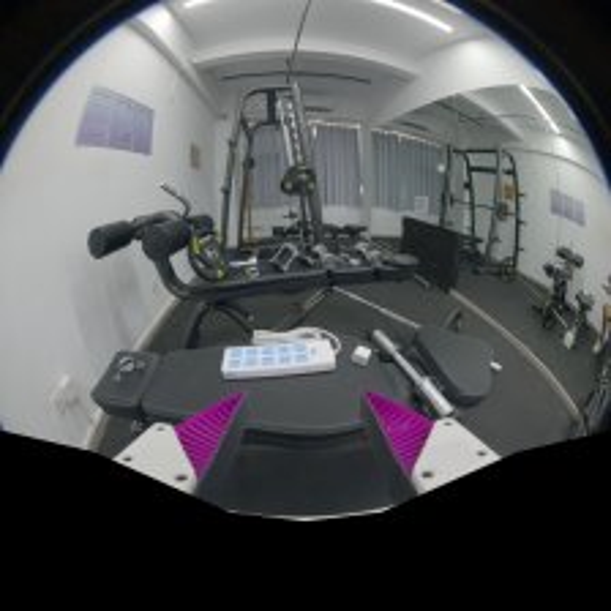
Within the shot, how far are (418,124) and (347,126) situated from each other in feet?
5.217

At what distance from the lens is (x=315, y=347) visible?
65.1 cm

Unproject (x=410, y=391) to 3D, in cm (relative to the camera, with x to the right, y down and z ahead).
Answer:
(29.4, 24.4, 59.3)

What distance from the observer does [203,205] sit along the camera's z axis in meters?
2.966

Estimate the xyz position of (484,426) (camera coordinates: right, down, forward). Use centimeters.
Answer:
(92.1, 63.2, 82.9)

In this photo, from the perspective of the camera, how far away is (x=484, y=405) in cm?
96.5

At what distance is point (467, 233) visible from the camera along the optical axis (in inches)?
181.66

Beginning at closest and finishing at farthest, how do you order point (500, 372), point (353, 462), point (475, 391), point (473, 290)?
point (475, 391), point (353, 462), point (500, 372), point (473, 290)

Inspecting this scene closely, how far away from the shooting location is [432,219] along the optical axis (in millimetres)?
4899

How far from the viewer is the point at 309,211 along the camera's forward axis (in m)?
2.341

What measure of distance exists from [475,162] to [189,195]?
552.9 centimetres

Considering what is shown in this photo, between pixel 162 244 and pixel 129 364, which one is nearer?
pixel 129 364

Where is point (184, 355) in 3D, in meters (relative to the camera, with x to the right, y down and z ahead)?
(-0.374, 0.158, 0.656)

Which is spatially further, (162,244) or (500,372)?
(500,372)

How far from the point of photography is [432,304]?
213.2 cm

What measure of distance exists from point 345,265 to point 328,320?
2.797 ft

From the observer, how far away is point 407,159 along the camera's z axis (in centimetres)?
420.2

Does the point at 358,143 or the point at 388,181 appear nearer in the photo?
the point at 358,143

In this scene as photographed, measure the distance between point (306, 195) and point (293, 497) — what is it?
2388mm

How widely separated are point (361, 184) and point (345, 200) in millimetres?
510

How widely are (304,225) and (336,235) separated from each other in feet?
2.429

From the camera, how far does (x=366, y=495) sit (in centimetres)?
67.2

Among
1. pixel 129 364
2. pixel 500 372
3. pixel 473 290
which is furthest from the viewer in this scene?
pixel 473 290
